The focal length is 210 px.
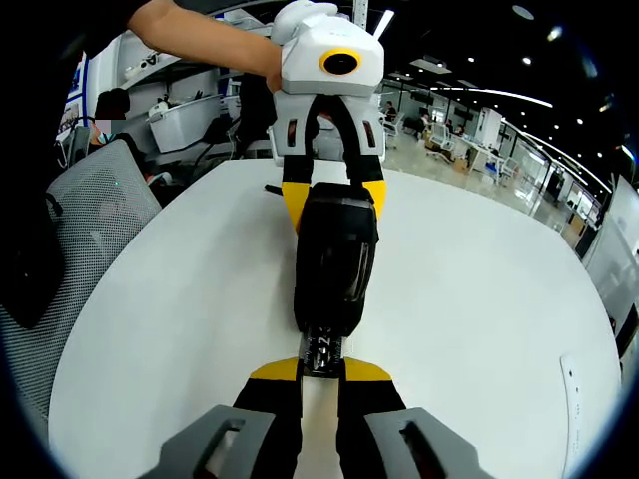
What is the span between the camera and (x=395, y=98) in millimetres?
4359

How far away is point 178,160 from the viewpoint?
38.30 inches

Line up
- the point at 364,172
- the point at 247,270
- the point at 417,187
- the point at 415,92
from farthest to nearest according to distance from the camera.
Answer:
the point at 415,92
the point at 417,187
the point at 247,270
the point at 364,172

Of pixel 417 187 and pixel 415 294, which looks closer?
pixel 415 294

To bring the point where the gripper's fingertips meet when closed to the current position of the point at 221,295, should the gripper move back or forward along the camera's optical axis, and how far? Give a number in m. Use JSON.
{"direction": "forward", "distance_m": 0.033}

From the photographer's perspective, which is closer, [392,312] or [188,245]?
[392,312]

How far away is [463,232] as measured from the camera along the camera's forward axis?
10.42 inches

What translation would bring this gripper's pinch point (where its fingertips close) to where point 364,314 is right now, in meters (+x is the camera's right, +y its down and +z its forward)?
(0.029, -0.015, 0.032)

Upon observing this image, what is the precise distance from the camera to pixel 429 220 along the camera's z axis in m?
0.275

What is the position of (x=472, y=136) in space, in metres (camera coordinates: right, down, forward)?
(4.124, -3.246, 3.999)

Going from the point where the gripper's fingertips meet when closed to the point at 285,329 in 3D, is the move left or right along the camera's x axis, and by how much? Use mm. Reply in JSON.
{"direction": "left", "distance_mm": 30}

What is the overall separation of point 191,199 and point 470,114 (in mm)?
6711

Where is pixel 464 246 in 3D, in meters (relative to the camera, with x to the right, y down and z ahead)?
(0.190, -0.010, 0.236)

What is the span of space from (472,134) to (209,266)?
668.0 centimetres

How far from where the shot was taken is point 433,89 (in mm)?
3801

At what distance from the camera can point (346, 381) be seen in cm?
8.0

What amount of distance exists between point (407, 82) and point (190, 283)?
21.272 ft

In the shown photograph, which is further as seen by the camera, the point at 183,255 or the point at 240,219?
the point at 240,219

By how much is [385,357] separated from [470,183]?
392.1cm

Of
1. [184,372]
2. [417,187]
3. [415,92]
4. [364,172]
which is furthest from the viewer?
[415,92]

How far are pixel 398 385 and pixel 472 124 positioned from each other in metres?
6.676

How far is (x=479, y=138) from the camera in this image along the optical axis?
377.7 centimetres

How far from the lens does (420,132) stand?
4412mm

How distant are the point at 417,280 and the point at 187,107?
1301mm

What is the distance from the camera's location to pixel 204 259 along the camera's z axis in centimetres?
18.7

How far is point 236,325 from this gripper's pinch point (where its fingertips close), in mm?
70

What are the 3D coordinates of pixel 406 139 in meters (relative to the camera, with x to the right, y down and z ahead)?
(2.049, -2.793, 4.263)
